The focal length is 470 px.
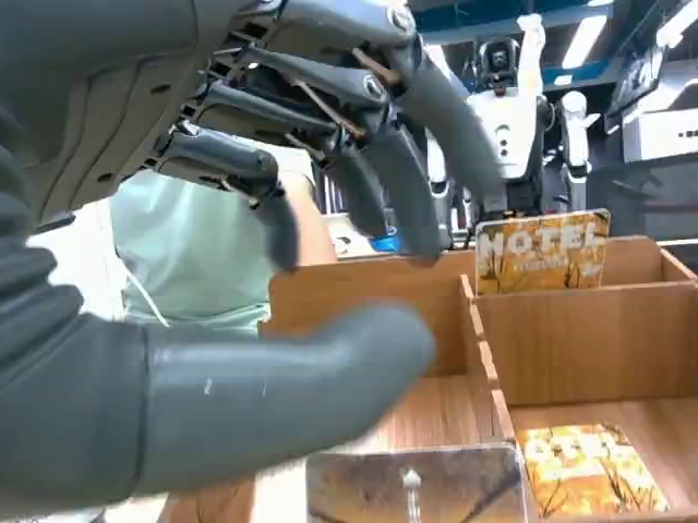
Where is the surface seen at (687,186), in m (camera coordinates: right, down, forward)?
(0.886, -0.196, 1.144)

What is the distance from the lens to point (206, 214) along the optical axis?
80.8cm

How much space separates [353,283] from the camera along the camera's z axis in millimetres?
255

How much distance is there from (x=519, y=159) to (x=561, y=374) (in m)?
1.793

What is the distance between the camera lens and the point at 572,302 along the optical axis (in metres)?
0.200

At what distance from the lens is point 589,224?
0.600 feet

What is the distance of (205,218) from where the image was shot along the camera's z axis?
0.809m

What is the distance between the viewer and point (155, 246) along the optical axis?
81.5 cm

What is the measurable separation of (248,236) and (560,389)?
2.275ft

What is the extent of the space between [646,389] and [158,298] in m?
0.782

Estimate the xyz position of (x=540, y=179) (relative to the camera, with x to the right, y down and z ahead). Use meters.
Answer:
(0.802, -0.345, 1.894)

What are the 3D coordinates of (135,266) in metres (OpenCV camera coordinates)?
(-0.361, 0.009, 0.826)

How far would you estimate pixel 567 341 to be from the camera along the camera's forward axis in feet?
0.673

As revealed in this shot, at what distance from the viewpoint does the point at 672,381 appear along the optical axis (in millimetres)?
199

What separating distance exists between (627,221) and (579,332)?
4.225 feet

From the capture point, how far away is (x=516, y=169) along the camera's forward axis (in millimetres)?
1843
